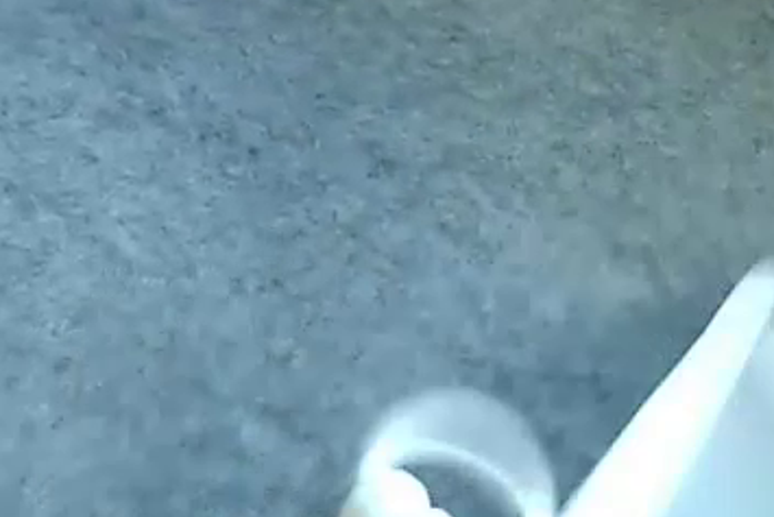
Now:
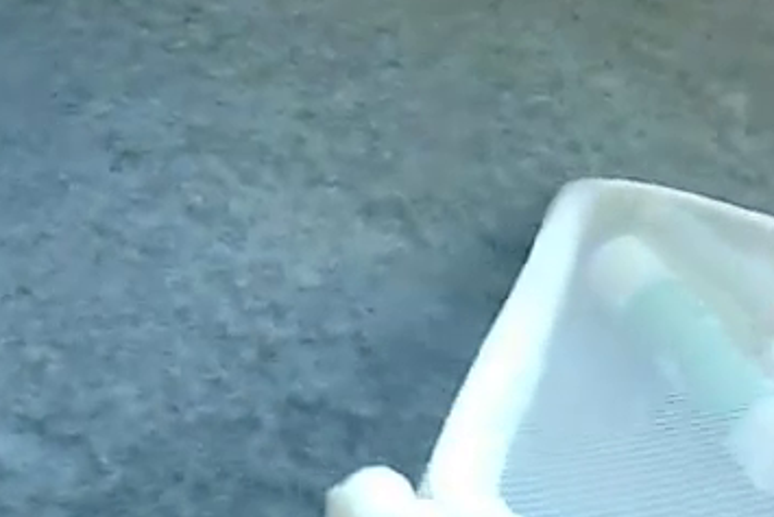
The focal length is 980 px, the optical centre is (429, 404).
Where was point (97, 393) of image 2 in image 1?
[338, 394]
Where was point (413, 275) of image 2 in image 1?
[654, 323]
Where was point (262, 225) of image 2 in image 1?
[510, 251]
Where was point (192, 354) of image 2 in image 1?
[431, 370]
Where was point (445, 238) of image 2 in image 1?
[690, 290]
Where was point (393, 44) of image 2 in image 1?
[652, 85]
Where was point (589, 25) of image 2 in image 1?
out of view
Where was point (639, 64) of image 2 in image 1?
out of view
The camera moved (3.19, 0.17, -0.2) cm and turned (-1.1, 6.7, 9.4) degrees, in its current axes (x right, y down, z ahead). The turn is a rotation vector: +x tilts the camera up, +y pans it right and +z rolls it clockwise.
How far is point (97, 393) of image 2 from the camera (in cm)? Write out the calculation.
Match in image 1: (338, 394)
Lens distortion: small
With the camera's turn undone = (338, 394) rotated by (1.1, -6.7, -9.4) degrees = (219, 400)
Disparity in x = 219 − 97 = 122 px
Pixels from centre = 219 − 429 = -210 px
Depth = (focal length × move right − pixels from centre × move ahead) / disparity = (980 × 3.19 − (-210) × (-0.2)) / 122 = (3126.2 − 42) / 122 = 3084.2 / 122 = 25.3 cm
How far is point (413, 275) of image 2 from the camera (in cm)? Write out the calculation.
Match in image 1: (654, 323)
Lens distortion: small
With the camera's turn undone = (654, 323) rotated by (1.1, -6.7, -9.4) degrees = (519, 280)
Disparity in x = 519 − 413 = 106 px
Pixels from centre = 519 − 429 = 90 px
Depth = (focal length × move right − pixels from centre × move ahead) / disparity = (980 × 3.19 − 90 × (-0.2)) / 106 = (3126.2 − (-18)) / 106 = 3144.2 / 106 = 29.7 cm
